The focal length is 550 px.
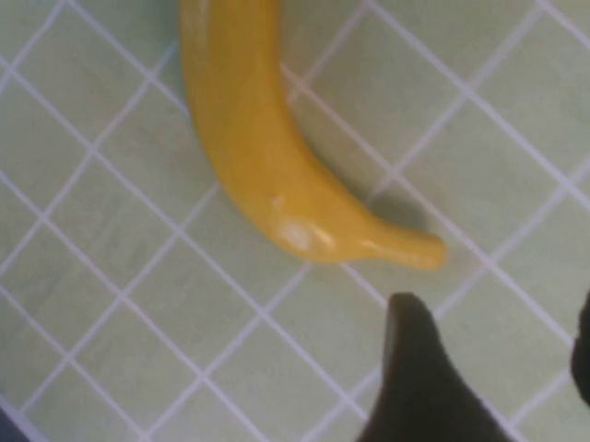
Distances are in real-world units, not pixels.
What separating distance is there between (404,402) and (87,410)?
21.6 centimetres

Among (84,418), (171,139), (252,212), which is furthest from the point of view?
(84,418)

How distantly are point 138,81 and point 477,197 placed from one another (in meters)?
0.143

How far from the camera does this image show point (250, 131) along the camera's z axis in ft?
0.647

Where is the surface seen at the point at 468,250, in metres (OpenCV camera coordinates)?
(0.071, 0.009, 0.216)

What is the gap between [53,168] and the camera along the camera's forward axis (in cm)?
23.9

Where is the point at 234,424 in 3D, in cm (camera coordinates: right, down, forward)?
(-2.3, 8.5, 24.2)

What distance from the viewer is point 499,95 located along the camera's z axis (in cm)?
20.8

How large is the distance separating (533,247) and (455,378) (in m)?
0.150

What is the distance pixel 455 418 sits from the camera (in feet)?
0.229

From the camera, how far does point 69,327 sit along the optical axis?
248 millimetres

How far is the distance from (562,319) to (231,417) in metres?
0.140

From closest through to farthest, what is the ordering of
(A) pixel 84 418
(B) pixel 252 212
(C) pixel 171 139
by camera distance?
(B) pixel 252 212 → (C) pixel 171 139 → (A) pixel 84 418

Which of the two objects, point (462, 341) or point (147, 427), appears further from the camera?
point (147, 427)

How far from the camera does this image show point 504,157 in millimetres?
210

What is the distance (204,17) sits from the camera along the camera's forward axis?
19.2cm

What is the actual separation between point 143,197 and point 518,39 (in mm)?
159

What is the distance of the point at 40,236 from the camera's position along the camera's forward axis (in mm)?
244

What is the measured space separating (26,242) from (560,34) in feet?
0.758

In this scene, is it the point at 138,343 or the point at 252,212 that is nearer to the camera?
the point at 252,212

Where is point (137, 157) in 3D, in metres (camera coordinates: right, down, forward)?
(-0.062, -0.029, 0.233)

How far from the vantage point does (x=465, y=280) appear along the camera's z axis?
21.8 centimetres

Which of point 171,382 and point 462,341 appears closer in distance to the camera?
point 462,341
